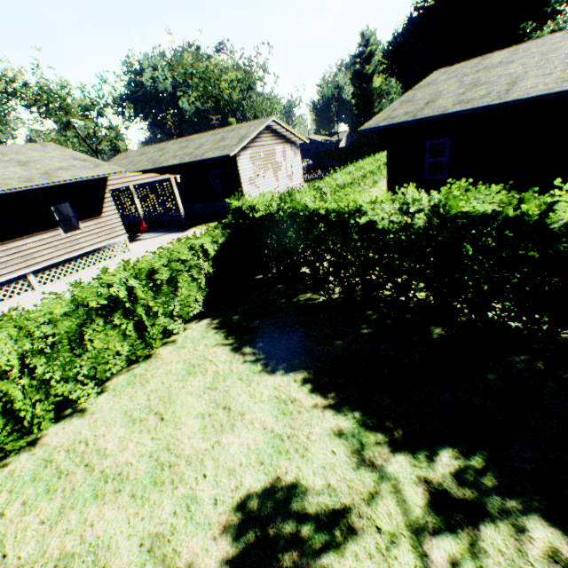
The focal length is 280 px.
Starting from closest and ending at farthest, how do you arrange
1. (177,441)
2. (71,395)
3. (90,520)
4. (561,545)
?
(561,545), (90,520), (177,441), (71,395)

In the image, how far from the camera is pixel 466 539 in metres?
3.19

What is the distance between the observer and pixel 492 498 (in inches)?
138

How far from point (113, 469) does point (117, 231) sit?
49.0 feet

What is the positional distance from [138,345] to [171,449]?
2840 mm

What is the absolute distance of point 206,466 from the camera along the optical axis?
14.5 ft

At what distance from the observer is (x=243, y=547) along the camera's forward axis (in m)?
3.44

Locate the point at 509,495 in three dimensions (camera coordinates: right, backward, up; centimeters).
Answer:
(278, -349, -260)

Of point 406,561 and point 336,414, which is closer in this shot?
point 406,561

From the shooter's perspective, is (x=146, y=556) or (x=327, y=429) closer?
(x=146, y=556)

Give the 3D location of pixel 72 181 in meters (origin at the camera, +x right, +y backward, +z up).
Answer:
(-9.88, -13.25, 4.78)

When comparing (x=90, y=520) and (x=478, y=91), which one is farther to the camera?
(x=478, y=91)

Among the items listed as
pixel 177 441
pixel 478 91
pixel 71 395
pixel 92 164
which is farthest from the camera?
pixel 92 164

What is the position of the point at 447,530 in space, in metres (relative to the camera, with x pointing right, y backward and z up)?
(1.90, -3.29, -2.85)

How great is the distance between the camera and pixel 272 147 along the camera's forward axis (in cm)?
2448

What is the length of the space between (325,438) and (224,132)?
25990mm

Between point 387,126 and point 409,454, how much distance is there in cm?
1284

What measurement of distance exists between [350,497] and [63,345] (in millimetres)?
5472

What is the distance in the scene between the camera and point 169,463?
4.57 metres

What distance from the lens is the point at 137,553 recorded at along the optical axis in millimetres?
3555

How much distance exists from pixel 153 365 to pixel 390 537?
5.81 metres

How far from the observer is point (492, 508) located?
341cm

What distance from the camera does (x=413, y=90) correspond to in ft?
48.4
